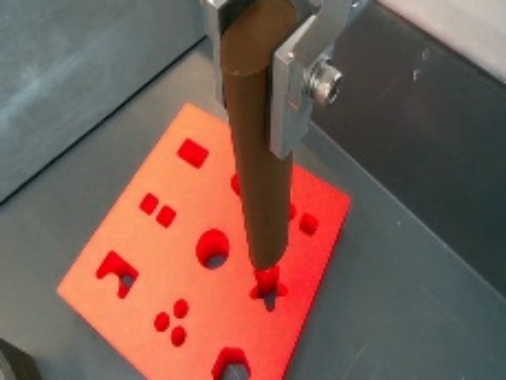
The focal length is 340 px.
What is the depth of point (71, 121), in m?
0.489
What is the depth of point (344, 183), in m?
0.451
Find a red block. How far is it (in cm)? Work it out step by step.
Position in the image: (168, 280)
Edges: (108, 216), (299, 333)
Size in pixels = √((299 − 108)² + (333 − 216)²) = 224 px
Physical size ≈ 22.7 cm
Distance from the camera = focal length × physical size / size in pixels = 340 × 22.7 / 224 = 34.5 cm
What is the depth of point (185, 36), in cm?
56.3
